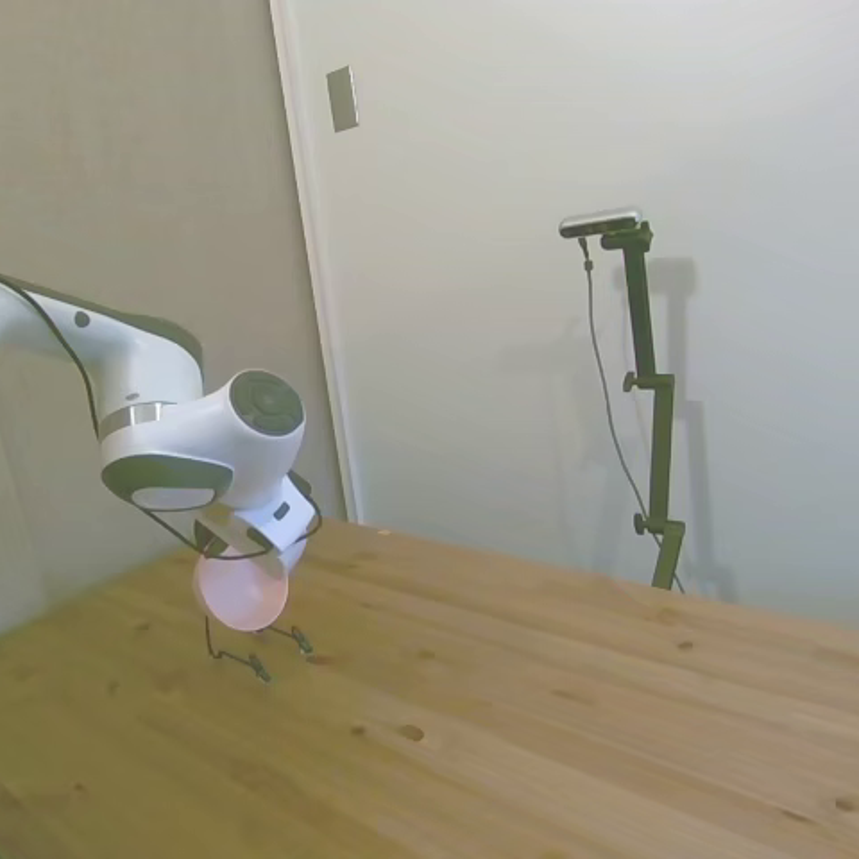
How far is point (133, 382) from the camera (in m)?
0.618
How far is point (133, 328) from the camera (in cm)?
63.8
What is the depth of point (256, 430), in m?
0.594
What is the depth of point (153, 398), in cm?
61.1
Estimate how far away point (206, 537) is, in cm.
82.0
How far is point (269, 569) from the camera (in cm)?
77.1
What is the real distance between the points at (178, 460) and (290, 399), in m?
0.110
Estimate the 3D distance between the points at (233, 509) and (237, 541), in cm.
9.7
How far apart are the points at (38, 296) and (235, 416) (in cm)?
18.3
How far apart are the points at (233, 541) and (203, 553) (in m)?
0.099
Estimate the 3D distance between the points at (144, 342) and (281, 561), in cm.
26.1
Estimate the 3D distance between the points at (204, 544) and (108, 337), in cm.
30.9
